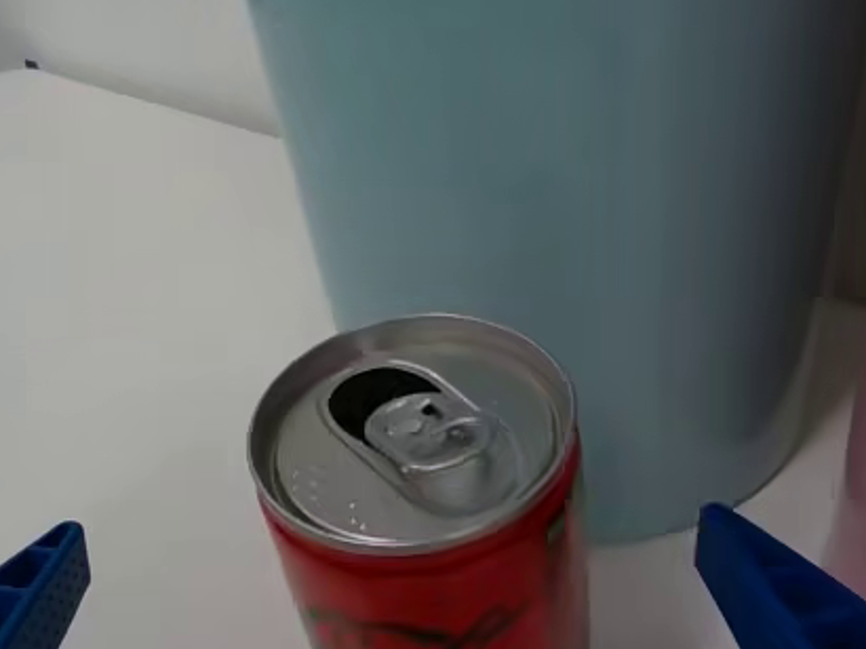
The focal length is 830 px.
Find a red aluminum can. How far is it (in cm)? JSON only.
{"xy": [426, 593], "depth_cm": 11.4}
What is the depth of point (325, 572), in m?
0.117
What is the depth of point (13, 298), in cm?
38.8
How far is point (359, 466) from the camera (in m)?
0.124
